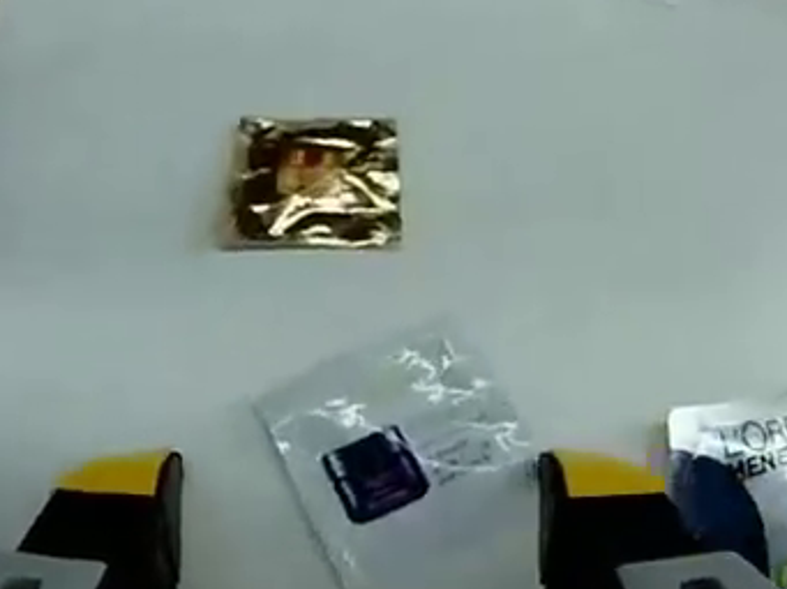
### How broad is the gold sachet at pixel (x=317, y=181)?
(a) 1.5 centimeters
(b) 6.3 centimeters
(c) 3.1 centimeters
(b)

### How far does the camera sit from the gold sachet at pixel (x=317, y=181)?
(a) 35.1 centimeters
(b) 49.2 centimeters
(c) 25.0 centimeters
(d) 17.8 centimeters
(d)

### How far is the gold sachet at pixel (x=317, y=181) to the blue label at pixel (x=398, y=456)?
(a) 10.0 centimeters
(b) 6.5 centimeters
(a)

